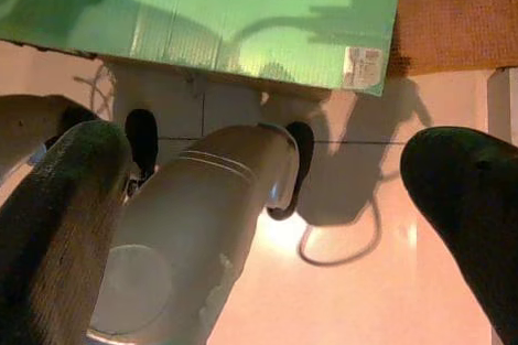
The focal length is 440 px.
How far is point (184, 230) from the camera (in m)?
0.250
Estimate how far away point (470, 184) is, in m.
0.079
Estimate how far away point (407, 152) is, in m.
0.102
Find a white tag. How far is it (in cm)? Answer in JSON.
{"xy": [362, 62], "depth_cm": 30.9}
